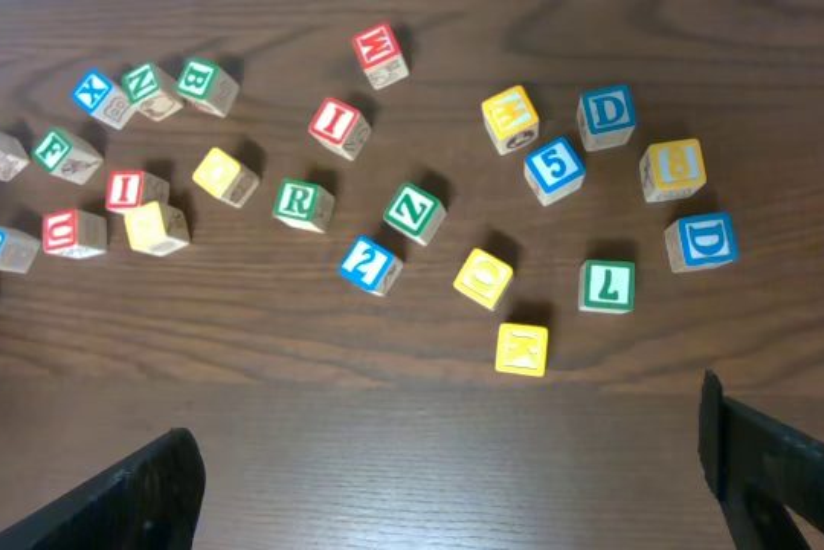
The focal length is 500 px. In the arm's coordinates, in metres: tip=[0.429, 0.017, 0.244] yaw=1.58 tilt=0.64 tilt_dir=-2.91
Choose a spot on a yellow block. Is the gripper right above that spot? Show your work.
Yellow block: at (522, 338)
Spot straight below the gripper: (494, 394)
Error right in the image ≈ 0.019 m
Error up in the image ≈ 0.036 m
Image right, in the arm's axes = (cos(yaw), sin(yaw)) = (cos(1.58), sin(1.58)) = (-0.009, 1.000)
Image up, in the arm's axes = (-sin(yaw), cos(yaw)) = (-1.000, -0.009)
Move = error right × image right + error up × image up = 0.019 × (-0.009, 1.000) + 0.036 × (-1.000, -0.009) = (-0.036, 0.019) m
Target = tip + move = (0.429, 0.017) + (-0.036, 0.019) = (0.393, 0.036) m
Length of the move = √((-0.036)² + 0.019²) = 0.041 m
Lined up (within 0.02 m)? 0.041 ≥ 0.02, so no
